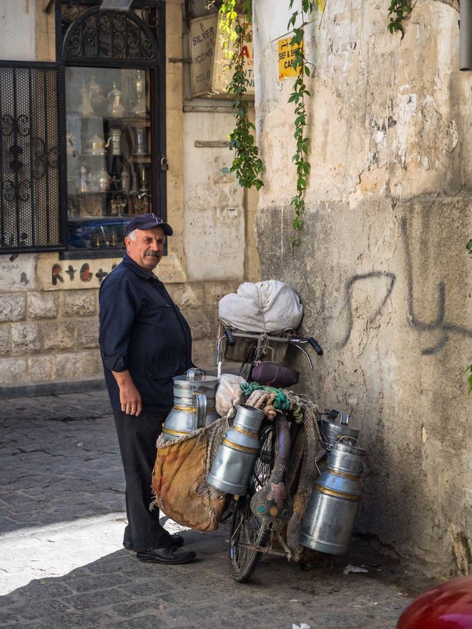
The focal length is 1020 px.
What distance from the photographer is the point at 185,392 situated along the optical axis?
538cm

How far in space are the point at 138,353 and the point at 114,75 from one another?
6587 mm

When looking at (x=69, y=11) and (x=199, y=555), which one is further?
(x=69, y=11)

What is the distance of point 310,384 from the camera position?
21.1ft

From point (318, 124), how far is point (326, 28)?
57 centimetres

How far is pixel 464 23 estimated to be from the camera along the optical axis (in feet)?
15.8

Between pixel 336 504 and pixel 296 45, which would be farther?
pixel 296 45

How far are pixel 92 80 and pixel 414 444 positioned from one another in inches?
285

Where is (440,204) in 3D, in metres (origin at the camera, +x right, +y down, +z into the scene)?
(1.03, -0.56, 5.12)

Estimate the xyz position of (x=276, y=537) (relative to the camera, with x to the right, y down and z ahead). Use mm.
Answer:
(207, 1140, 5203)

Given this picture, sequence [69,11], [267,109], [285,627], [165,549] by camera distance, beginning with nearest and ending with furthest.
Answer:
[285,627], [165,549], [267,109], [69,11]

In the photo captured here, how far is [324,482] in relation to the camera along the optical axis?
202 inches

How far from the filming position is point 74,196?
11336 mm

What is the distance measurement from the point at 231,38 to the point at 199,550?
369 cm

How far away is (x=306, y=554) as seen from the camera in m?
5.30

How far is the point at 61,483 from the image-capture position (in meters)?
7.21

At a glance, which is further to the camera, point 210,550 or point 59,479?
point 59,479

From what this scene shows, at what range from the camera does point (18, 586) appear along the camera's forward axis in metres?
5.18

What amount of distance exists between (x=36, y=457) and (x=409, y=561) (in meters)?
3.56

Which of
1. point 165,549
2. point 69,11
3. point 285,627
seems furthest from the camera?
point 69,11

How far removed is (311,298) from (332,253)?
401mm

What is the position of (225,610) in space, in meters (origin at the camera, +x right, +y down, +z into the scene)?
(-0.05, 1.42, 4.87)

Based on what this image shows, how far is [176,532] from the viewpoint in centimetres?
616
